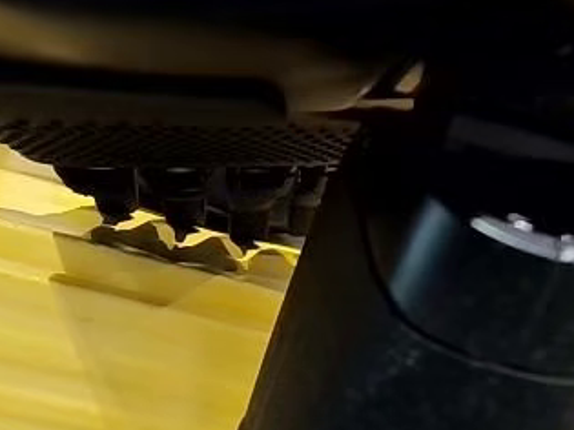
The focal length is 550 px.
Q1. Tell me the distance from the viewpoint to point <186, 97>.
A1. 62mm

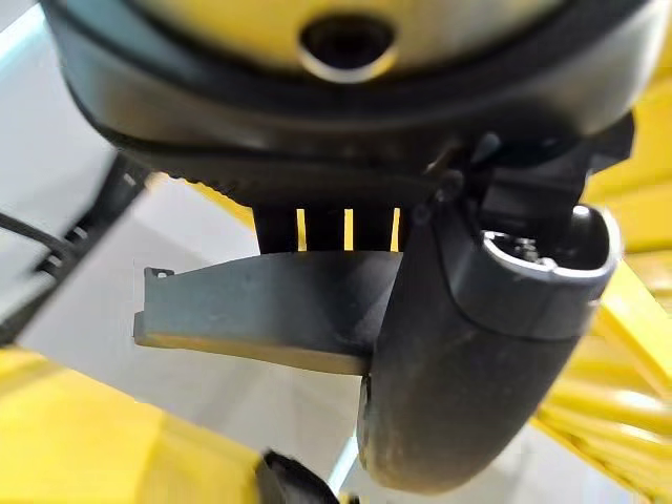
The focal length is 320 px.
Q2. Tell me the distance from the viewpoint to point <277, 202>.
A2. 89mm

